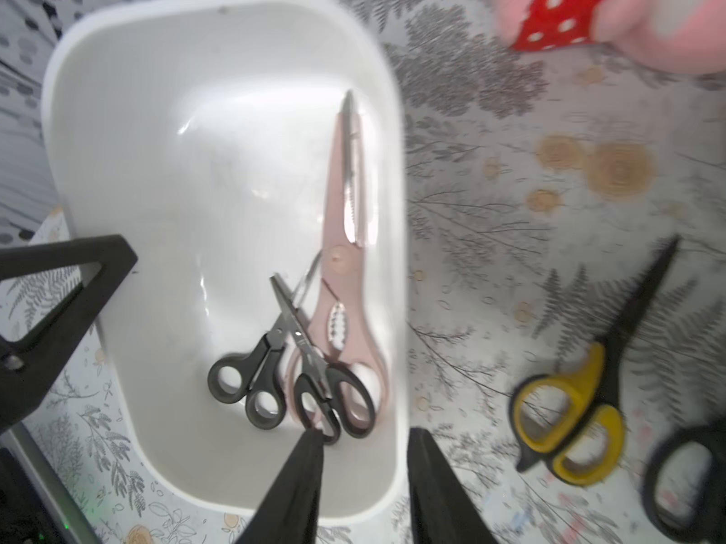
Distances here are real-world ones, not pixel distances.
### Tell me how far it is between the point at column 631, row 314 and the point at column 18, row 197. Use a full sentence.
Measured in 3D, the distance from the point at column 631, row 314 to the point at column 18, row 197 is 64.8cm.

### Taking 22cm as the threshold, is the point at column 18, row 197 beyond it from the camera? Answer yes or no.
Yes

### Between the point at column 655, row 318 and the point at column 222, row 281, how far is it? Use a full sentence.
Going straight from the point at column 222, row 281 to the point at column 655, row 318 covers 29.5cm.

